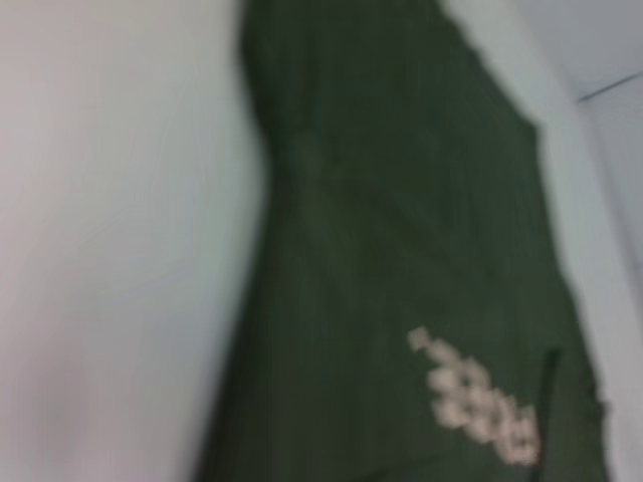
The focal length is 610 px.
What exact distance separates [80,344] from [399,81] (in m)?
0.388

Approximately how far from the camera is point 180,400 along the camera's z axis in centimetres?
23.2

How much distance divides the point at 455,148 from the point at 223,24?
29.3cm

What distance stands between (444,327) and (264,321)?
18.2cm

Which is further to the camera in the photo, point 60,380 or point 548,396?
point 548,396

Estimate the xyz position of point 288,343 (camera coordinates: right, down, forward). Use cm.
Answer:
(-1.2, 4.7, 28.7)

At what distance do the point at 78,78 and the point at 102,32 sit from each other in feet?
0.109

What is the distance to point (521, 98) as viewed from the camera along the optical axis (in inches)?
34.00

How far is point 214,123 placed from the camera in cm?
30.9

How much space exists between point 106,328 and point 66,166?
63mm

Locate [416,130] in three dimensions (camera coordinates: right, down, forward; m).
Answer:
(0.085, -0.096, 0.513)

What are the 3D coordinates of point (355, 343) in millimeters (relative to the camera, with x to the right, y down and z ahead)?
(22, 54, 330)

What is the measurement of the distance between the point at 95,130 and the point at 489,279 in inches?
14.42

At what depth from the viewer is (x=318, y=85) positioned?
40.6 cm

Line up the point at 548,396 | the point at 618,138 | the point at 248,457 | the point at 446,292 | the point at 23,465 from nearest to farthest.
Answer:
the point at 23,465 → the point at 248,457 → the point at 446,292 → the point at 548,396 → the point at 618,138

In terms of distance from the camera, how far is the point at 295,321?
0.295 m

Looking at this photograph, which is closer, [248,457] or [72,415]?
[72,415]

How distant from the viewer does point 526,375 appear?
0.512m

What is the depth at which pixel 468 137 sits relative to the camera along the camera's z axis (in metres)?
0.616

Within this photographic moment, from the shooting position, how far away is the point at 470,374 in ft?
1.420

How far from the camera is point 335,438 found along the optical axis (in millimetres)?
293

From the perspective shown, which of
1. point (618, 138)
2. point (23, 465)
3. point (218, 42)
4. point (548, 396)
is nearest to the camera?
point (23, 465)

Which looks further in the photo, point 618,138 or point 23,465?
point 618,138
